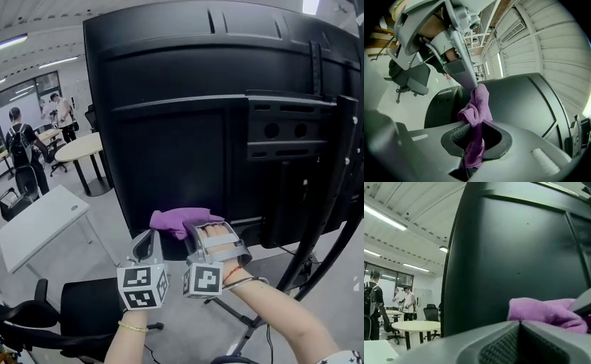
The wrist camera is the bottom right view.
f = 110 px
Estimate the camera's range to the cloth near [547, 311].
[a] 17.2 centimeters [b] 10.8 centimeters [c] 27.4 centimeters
b
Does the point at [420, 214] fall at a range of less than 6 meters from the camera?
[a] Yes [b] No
a
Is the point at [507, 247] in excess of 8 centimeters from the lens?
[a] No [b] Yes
b
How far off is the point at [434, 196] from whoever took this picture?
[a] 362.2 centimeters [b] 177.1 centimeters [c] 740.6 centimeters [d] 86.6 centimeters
b
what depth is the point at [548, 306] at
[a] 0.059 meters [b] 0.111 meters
b
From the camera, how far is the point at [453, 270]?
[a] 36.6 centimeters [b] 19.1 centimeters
b
